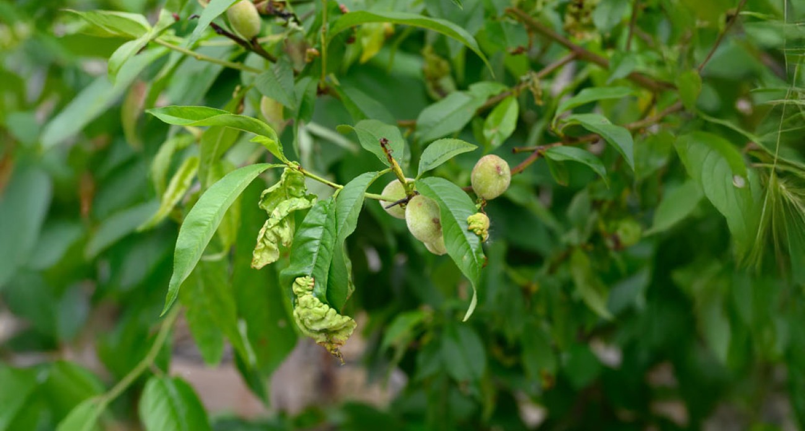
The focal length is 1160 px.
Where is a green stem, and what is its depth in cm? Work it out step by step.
Pixel: (208, 57)
Edges: (153, 41), (262, 72)
Apparent span = √((262 - 153)² + (72 - 41)²) = 113 px
True span ≈ 8.5 cm
Distance = focal length × true span / apparent span = 1160 × 8.5 / 113 = 87.3 cm
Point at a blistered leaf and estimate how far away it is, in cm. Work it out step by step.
Pixel: (279, 216)
Edges: (258, 268), (297, 171)
Apparent span = √((297 - 258)² + (268 - 171)²) = 105 px
True span ≈ 6.7 cm
Distance = focal length × true span / apparent span = 1160 × 6.7 / 105 = 74.0 cm
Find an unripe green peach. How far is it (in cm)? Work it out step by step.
Pixel: (423, 219)
Edges: (415, 195), (432, 244)
Apparent span = √((432 - 415)² + (244 - 195)²) = 52 px
True span ≈ 3.3 cm
Distance = focal length × true span / apparent span = 1160 × 3.3 / 52 = 73.6 cm
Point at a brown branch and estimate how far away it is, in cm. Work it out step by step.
Pixel: (587, 139)
Edges: (513, 168), (682, 106)
Apparent span = √((682 - 513)² + (168 - 106)²) = 180 px
True span ≈ 14.4 cm
Distance = focal length × true span / apparent span = 1160 × 14.4 / 180 = 92.8 cm
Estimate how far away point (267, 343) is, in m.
1.121
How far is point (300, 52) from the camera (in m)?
0.903
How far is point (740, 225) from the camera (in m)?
0.820
